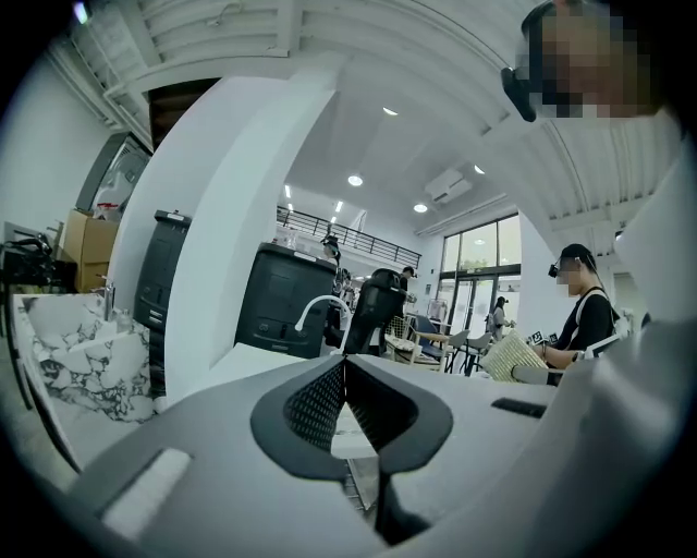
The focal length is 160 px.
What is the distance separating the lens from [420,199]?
563.0 centimetres

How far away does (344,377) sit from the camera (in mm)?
97

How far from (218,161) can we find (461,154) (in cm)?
547.4

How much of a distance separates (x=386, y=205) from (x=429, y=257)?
2.90m

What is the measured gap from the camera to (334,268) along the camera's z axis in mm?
1062

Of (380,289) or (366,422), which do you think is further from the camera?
(380,289)

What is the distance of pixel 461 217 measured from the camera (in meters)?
5.09

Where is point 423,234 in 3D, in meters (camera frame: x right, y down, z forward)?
(3.421, -1.779, 6.868)

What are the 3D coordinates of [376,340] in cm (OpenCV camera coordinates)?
(25.7, 57.4, 135.5)

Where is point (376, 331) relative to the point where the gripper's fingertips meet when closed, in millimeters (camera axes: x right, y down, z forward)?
(246, 441, 1247)

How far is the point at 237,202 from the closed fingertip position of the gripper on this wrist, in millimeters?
656

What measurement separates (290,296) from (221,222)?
1.865 ft

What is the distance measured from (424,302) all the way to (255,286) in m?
6.66

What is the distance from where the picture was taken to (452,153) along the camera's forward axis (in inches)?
136.69

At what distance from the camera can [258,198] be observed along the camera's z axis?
573 millimetres

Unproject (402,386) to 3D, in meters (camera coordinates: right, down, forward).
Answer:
(0.026, 0.052, 0.065)

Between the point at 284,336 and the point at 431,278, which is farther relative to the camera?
the point at 431,278

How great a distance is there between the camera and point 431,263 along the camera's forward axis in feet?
21.44

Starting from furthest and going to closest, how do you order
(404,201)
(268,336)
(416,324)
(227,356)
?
1. (404,201)
2. (416,324)
3. (268,336)
4. (227,356)

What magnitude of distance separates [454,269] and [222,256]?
699.9 cm

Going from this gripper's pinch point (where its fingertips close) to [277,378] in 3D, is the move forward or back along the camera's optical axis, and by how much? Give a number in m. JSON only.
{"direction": "back", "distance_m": 0.041}

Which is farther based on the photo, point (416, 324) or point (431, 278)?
point (431, 278)

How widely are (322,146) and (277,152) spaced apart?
17.401 ft

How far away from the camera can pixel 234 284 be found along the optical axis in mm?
581

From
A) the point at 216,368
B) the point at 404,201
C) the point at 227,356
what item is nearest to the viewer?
the point at 216,368

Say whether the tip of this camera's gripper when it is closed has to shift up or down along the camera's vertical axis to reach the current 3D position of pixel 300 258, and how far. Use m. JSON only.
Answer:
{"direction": "up", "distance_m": 0.145}

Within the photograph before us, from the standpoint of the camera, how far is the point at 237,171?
0.51 meters
